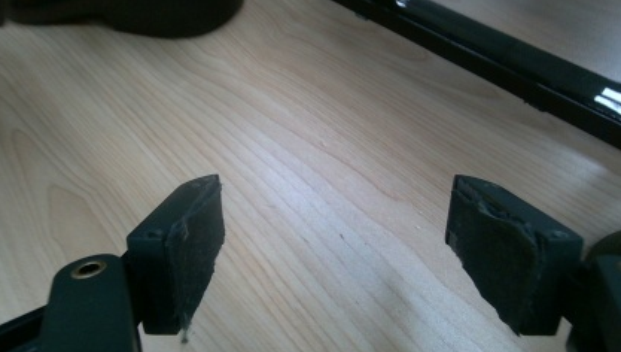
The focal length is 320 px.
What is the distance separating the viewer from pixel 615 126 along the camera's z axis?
0.166 m

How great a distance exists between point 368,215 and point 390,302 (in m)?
0.042

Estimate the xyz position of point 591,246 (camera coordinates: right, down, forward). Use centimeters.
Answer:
(12.9, 3.2, 14.8)

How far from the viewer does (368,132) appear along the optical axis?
0.614 ft

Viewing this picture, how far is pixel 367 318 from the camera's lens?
0.141m

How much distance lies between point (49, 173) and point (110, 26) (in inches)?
5.22

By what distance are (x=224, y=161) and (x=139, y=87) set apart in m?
0.091

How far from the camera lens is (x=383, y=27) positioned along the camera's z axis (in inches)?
9.00

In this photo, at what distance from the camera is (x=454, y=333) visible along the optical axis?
0.445 feet

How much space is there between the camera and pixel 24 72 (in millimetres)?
234

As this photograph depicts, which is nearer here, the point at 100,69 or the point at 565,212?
the point at 565,212

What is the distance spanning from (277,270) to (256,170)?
0.186 ft

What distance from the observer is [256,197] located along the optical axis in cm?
17.2

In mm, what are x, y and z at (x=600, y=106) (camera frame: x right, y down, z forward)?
(153, -36, 170)

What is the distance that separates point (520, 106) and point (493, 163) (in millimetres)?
45

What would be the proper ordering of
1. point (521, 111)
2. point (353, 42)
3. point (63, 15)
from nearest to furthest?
point (521, 111), point (353, 42), point (63, 15)

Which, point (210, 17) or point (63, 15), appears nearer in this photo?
point (210, 17)

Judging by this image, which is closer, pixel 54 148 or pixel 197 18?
pixel 54 148

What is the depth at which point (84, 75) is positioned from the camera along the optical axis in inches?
8.98

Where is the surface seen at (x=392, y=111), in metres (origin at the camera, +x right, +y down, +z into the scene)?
(0.049, -0.039, 0.193)

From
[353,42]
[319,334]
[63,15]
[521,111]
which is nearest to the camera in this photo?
[319,334]

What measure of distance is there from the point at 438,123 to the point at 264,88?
10.9 cm

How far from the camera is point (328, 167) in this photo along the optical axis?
17.8 centimetres
